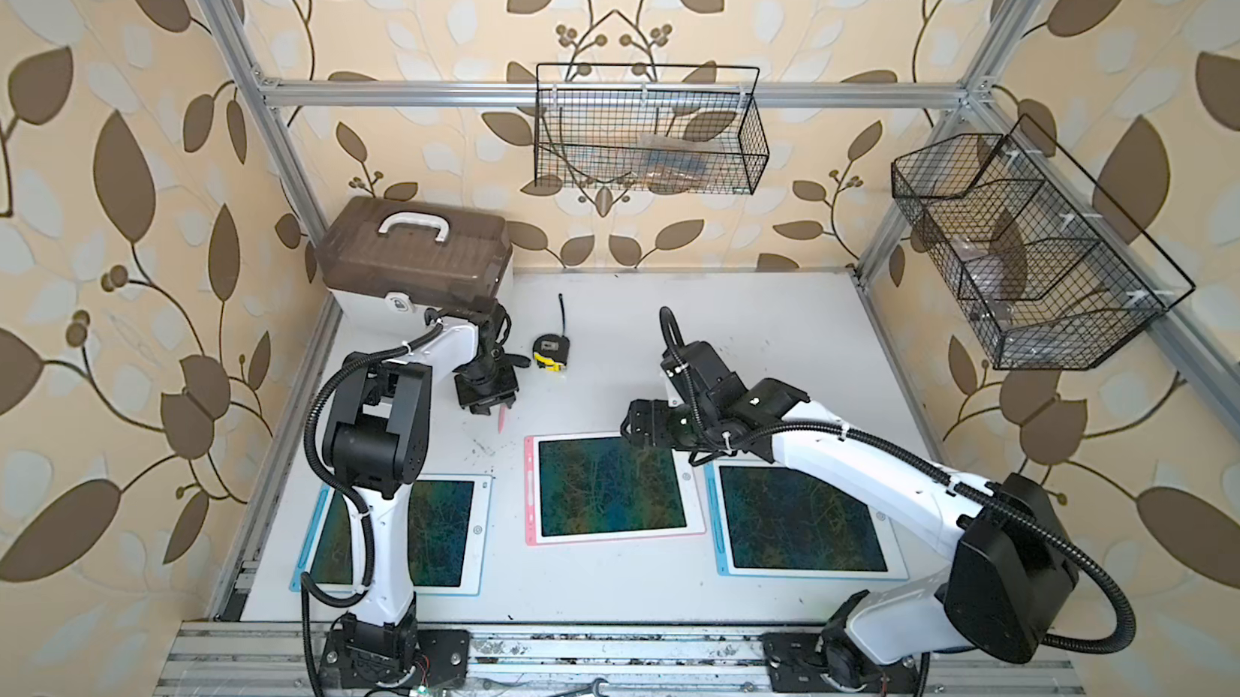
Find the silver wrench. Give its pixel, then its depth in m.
(592, 691), 0.731 m
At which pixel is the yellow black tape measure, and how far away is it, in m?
(551, 353), 1.071 m
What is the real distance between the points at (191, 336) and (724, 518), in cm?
85.4
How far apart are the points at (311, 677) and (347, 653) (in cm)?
10.2
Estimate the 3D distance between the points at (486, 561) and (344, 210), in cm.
67.9
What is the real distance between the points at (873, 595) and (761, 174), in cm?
60.2
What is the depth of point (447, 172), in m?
1.066
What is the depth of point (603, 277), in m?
1.237
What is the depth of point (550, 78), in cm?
92.3
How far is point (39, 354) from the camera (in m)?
0.576
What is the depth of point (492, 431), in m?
1.000
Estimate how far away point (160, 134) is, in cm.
74.9
